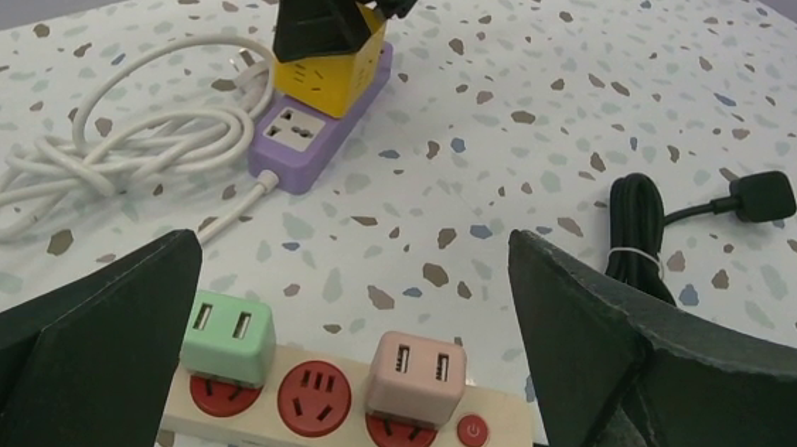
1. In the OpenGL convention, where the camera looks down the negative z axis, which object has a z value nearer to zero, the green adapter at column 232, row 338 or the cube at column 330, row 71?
the green adapter
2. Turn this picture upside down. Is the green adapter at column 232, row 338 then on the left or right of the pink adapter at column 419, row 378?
right
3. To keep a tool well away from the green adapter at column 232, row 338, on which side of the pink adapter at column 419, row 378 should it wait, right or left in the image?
right
